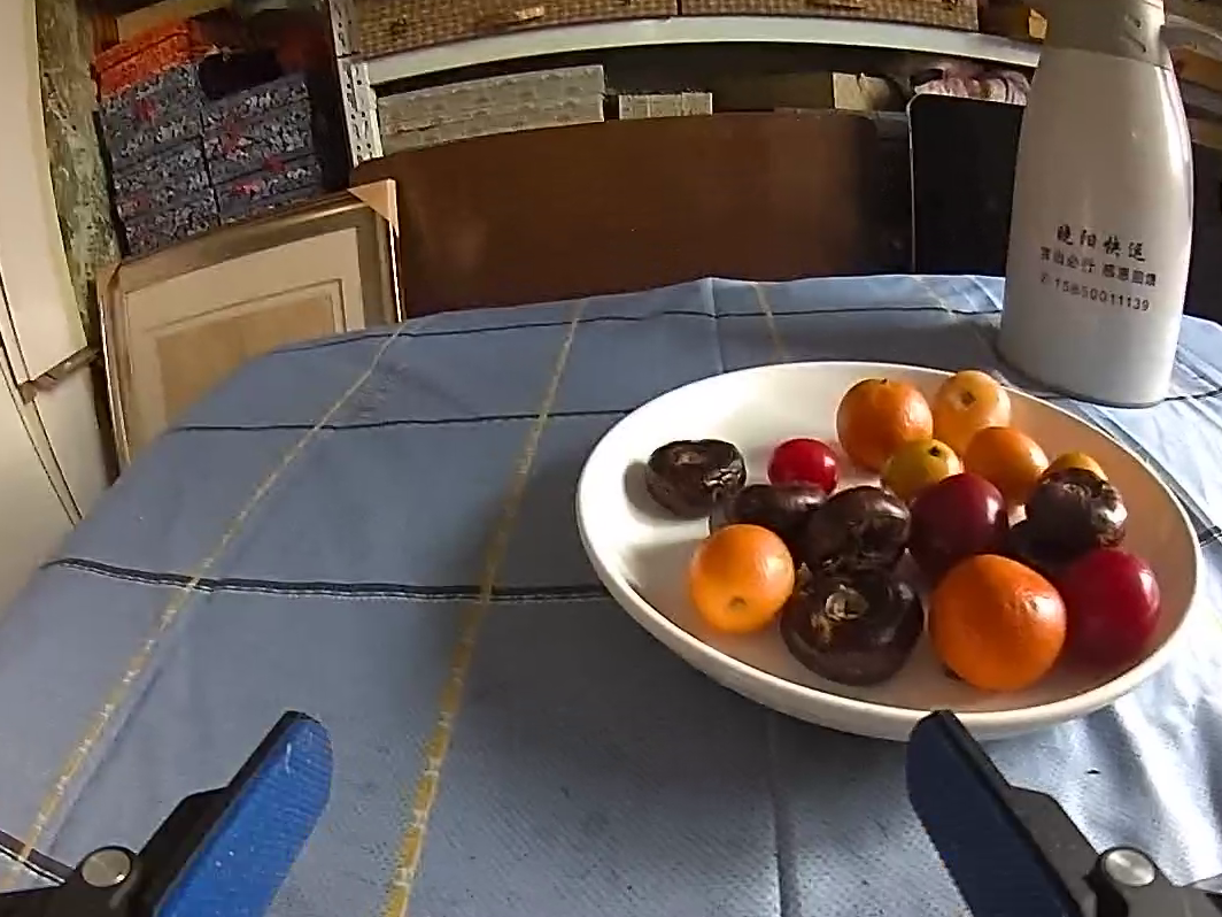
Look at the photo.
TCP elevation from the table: 7.5 centimetres
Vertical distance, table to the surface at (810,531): 3.9 centimetres
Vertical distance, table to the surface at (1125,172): 15.3 centimetres
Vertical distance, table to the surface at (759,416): 1.7 centimetres
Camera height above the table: 17.7 centimetres
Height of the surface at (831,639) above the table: 2.7 centimetres
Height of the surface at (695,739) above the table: 0.0 centimetres
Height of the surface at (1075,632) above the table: 3.1 centimetres
